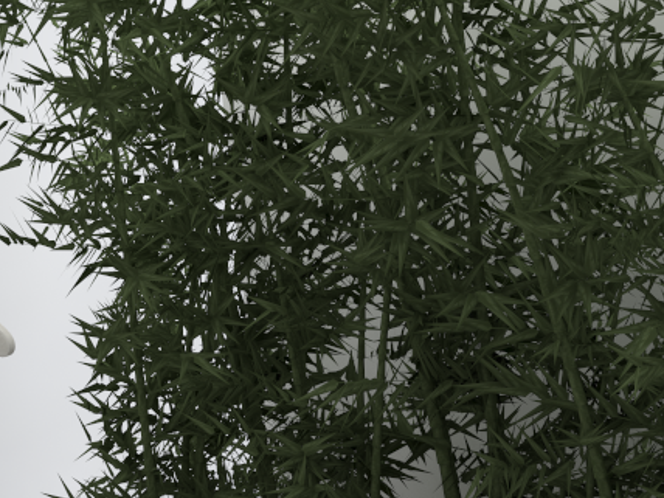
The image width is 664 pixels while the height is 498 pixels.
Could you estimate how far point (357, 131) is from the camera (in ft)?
9.19

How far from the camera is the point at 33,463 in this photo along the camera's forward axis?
8537 millimetres

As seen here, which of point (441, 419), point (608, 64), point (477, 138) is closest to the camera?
point (608, 64)

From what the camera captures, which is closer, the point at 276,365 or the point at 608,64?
the point at 608,64

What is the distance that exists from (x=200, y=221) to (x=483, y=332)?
1059 mm

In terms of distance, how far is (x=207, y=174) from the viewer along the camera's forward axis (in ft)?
11.2

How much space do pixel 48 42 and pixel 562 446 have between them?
656cm

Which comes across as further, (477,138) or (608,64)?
(477,138)

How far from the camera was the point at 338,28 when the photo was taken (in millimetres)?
2661

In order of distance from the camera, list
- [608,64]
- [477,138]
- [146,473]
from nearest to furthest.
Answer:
[608,64], [146,473], [477,138]

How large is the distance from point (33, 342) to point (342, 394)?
5884 mm

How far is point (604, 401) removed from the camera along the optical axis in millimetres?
2790

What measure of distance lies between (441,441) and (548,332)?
0.54m

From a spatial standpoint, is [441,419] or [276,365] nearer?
[441,419]

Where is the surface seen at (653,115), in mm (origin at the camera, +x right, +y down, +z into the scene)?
(776, -321, 3376)

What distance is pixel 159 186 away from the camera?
3517 mm

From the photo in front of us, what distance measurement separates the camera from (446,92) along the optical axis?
3060 mm

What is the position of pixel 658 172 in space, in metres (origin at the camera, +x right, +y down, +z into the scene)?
(0.57, -0.13, 2.44)

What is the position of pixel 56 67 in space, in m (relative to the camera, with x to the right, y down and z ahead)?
(-1.76, -1.16, 8.76)

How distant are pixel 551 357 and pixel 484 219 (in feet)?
1.29

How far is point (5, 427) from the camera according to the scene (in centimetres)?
846

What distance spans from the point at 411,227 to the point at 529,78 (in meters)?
0.40

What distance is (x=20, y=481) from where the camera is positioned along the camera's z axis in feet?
27.8
